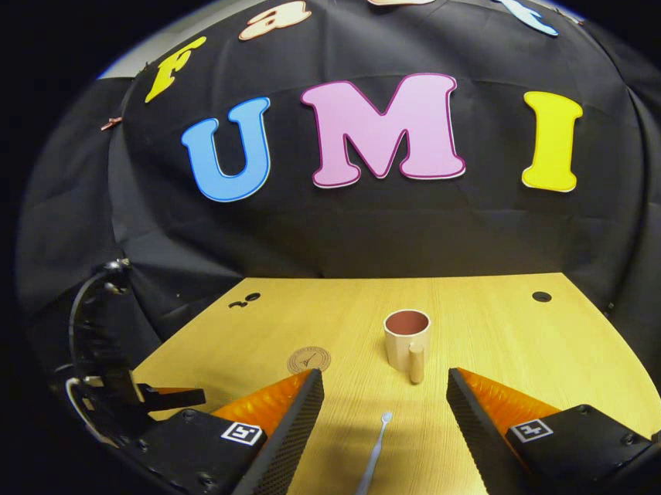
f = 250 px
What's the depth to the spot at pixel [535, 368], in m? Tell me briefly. The spot at pixel [535, 368] is at a depth of 0.255 m.
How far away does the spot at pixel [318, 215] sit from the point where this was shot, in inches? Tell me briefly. The depth of the spot at pixel [318, 215] is 25.2 in.
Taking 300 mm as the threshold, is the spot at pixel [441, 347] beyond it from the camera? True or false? True
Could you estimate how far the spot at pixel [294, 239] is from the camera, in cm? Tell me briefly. Seen from the camera, the spot at pixel [294, 239] lies at a depth of 70.5 cm.
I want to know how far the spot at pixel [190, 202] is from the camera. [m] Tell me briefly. The spot at pixel [190, 202] sits 0.703 m from the camera.
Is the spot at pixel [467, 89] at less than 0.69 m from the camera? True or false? True
